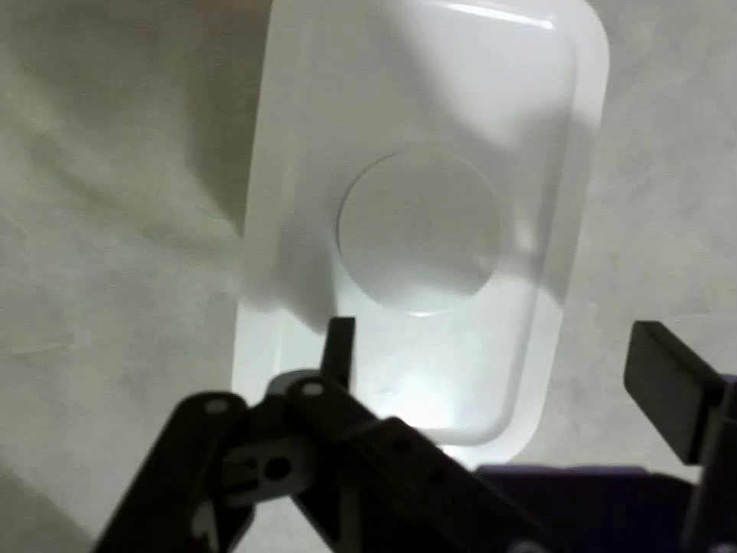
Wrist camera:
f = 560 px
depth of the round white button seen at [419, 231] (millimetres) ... 178
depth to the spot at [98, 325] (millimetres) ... 337
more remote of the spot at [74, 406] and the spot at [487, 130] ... spot at [74, 406]
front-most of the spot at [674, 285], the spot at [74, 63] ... spot at [74, 63]
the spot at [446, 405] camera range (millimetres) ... 196
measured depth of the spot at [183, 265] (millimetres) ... 335
